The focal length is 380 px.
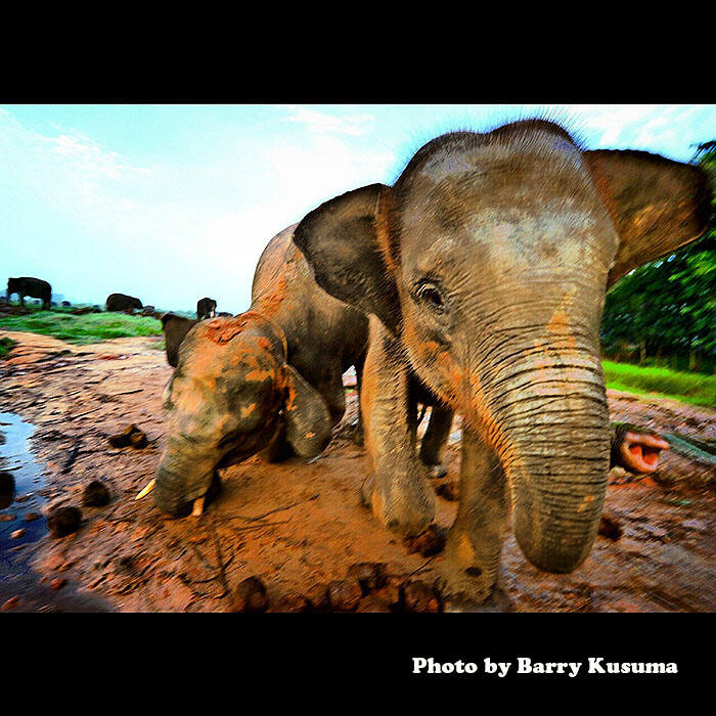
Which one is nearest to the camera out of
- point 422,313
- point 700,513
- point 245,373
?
point 422,313

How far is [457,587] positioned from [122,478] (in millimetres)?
3153

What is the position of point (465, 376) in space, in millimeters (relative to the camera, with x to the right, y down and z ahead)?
(494, 87, 1756)

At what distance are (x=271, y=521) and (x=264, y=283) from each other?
230 cm

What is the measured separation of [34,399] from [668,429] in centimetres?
1004

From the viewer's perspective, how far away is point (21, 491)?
327 centimetres

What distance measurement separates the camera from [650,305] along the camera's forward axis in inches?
287

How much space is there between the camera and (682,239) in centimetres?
207

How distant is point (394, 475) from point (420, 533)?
51 centimetres

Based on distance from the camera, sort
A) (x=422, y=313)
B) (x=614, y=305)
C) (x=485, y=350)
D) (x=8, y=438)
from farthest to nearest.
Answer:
1. (x=614, y=305)
2. (x=8, y=438)
3. (x=422, y=313)
4. (x=485, y=350)

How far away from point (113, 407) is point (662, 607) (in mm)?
6773

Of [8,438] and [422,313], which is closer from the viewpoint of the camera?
[422,313]

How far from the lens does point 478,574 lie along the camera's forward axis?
7.66ft

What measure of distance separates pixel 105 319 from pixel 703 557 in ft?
76.1

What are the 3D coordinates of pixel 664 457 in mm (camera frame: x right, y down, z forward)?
(3770, 1227, 4719)

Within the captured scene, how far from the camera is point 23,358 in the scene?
29.1 feet

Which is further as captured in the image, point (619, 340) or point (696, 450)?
point (619, 340)

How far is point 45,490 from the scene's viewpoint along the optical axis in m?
3.32

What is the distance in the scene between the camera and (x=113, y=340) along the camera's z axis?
592 inches

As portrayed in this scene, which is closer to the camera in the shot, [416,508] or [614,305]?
[416,508]

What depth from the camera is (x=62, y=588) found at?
225 cm

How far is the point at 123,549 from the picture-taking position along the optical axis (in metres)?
2.62

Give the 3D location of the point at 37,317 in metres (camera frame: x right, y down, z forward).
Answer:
(-13.73, -1.73, 16.42)
